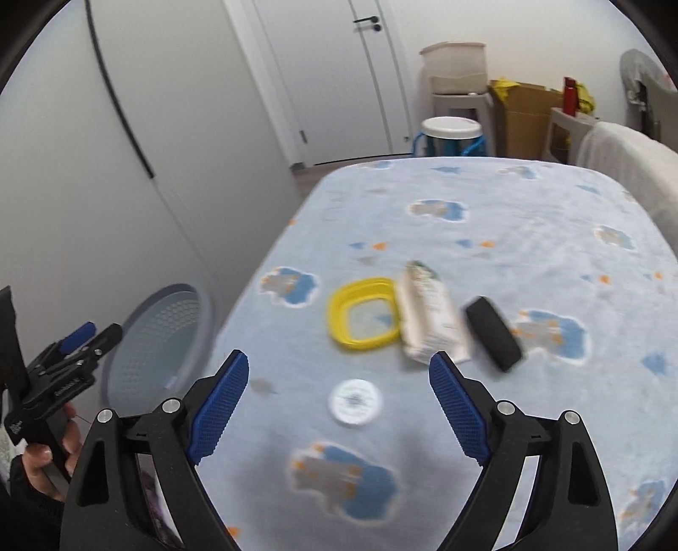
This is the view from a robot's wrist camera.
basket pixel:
(157, 339)
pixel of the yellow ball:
no yellow ball in this image
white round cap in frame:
yes
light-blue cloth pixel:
(487, 221)
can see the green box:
no
